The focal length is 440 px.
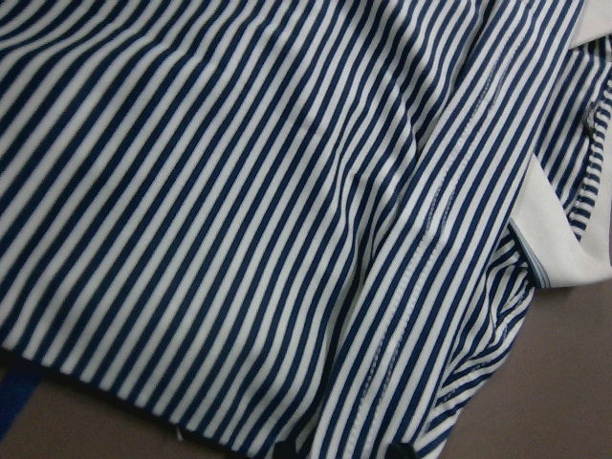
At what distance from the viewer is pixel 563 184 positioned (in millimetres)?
230

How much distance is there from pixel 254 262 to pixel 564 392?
16.9cm

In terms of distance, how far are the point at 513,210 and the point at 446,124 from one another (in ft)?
0.173

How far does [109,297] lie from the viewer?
0.474 feet

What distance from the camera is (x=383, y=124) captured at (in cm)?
19.7

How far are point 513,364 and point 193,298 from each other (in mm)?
152

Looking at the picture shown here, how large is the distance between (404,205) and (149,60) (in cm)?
11.2

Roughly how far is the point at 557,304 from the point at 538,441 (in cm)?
6.6

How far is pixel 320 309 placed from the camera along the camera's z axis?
175 mm

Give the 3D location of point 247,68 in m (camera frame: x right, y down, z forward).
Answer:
(-0.024, -0.063, 0.173)

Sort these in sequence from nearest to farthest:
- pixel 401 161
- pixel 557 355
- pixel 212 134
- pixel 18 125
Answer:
pixel 18 125 → pixel 212 134 → pixel 401 161 → pixel 557 355

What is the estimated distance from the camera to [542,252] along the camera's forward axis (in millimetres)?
211

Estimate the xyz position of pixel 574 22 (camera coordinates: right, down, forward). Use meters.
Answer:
(0.142, -0.110, 0.234)

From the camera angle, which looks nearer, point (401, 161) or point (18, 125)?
point (18, 125)

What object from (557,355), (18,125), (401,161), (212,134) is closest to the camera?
(18,125)

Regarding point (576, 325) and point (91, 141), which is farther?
point (576, 325)

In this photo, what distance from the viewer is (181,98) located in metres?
0.160

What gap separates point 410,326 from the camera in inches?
6.87

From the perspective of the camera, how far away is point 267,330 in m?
0.162

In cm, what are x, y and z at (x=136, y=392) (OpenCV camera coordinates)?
(-5.7, 5.5, 14.9)

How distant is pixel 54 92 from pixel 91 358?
0.285ft

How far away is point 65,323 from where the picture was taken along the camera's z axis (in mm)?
142

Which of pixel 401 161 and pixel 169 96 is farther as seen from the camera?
pixel 401 161
